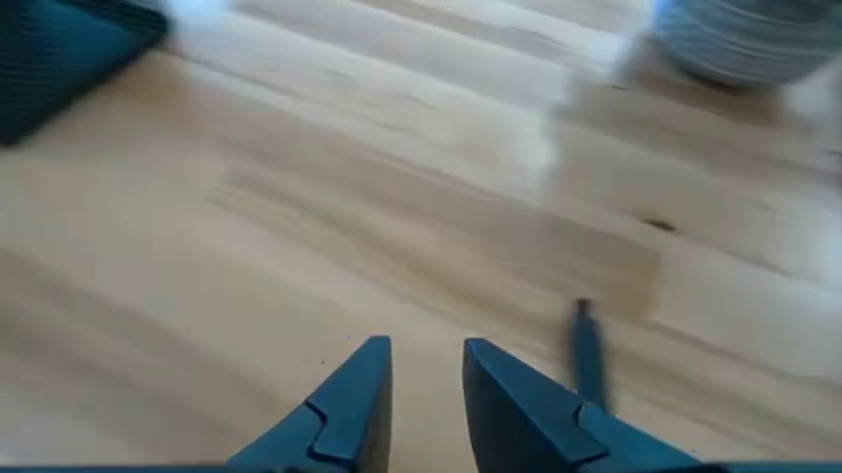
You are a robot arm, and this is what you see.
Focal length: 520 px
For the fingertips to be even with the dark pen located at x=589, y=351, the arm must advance 6.4 centimeters.
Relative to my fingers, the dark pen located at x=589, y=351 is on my right.
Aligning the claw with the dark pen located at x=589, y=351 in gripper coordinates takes 6.1 centimeters to the right and 3.5 centimeters down.
